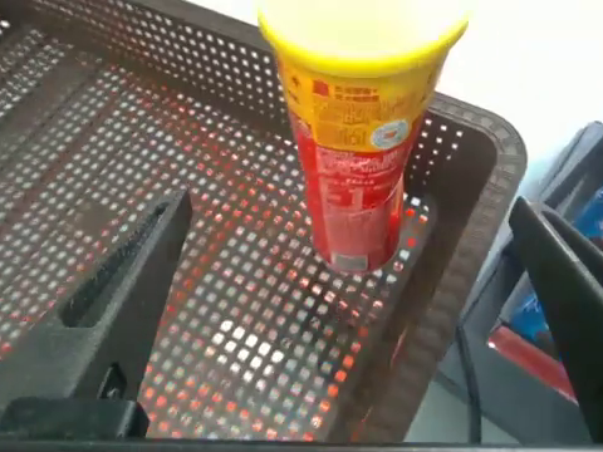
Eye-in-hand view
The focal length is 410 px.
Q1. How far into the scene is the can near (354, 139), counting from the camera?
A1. 0.145 meters

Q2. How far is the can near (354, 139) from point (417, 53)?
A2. 0.037 meters

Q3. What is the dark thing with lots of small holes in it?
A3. A plastic basket

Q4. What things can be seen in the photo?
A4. A red and yellow container, a dark basket, gripper fingers, a cable and some blue and red items

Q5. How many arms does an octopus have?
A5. An octopus has eight arms.

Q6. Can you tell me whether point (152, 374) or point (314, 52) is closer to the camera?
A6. Point (314, 52)

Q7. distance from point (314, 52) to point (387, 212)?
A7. 0.103 meters

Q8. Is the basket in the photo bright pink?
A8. No, the basket is dark brown.

